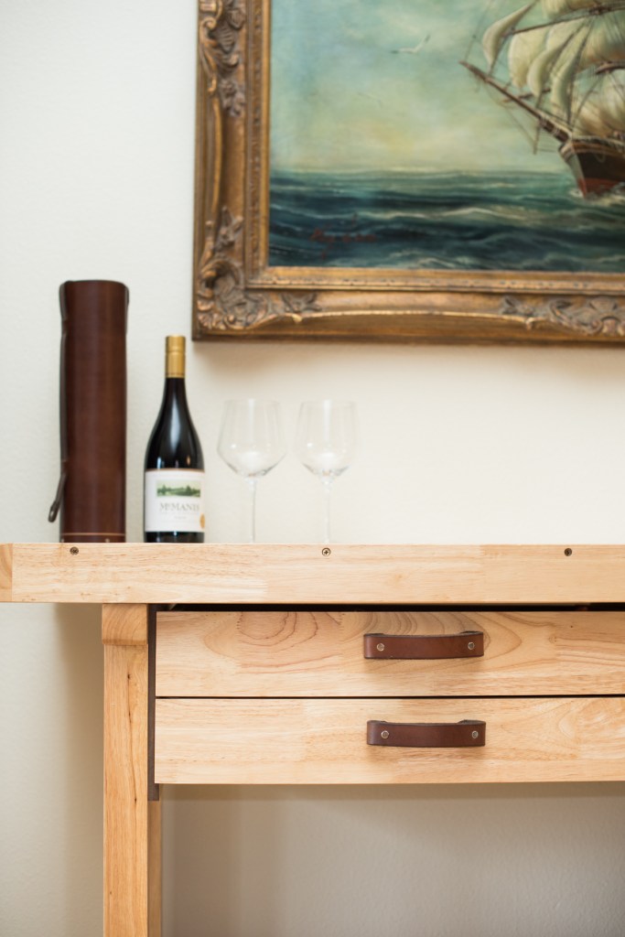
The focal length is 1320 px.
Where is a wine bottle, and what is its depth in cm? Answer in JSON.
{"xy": [173, 463], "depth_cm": 204.4}
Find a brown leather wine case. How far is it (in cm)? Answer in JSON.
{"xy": [91, 412], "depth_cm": 195.3}
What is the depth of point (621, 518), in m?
2.196
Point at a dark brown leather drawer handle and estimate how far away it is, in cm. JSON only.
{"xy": [423, 647], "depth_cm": 170.7}
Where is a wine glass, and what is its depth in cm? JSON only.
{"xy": [327, 443], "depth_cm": 185.6}
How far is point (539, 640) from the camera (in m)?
1.737
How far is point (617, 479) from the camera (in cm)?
220.2
